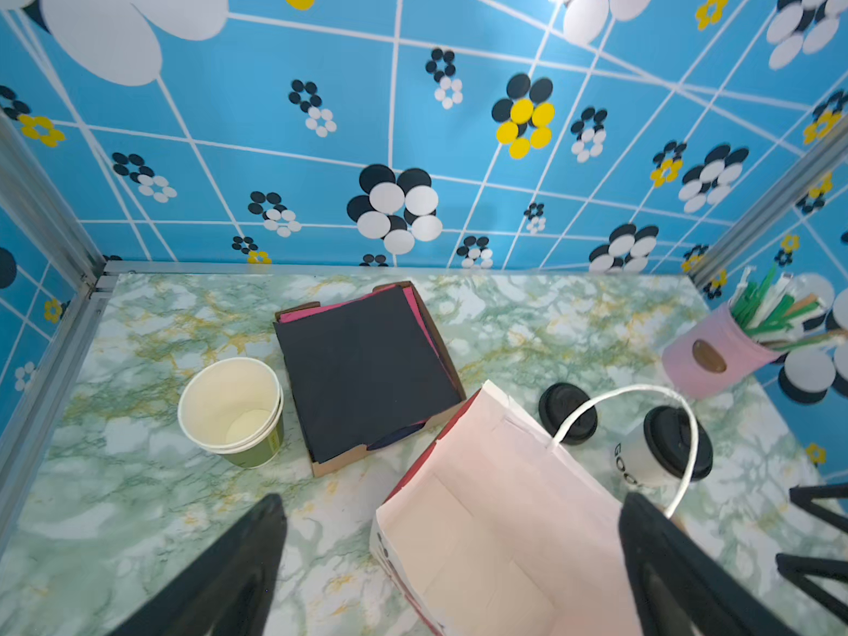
Find the depth of the white cup. (in inches) Number only. 20.0
Find the depth of the black napkin. (in inches) Number only. 19.6
Would a 17 inches slot accommodate the black napkin widthwise? Return a boolean. true
